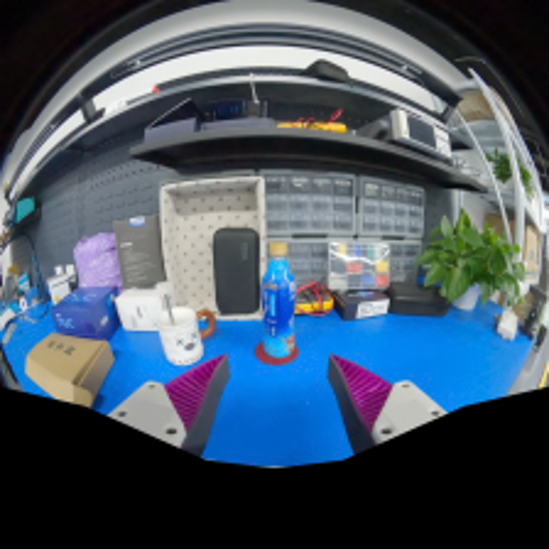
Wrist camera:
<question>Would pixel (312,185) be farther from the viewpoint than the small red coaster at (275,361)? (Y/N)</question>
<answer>Y</answer>
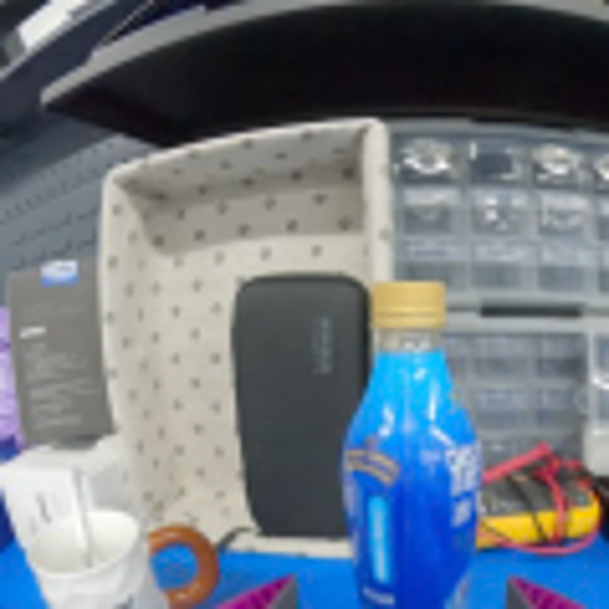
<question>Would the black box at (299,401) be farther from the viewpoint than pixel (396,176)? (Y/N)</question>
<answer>N</answer>
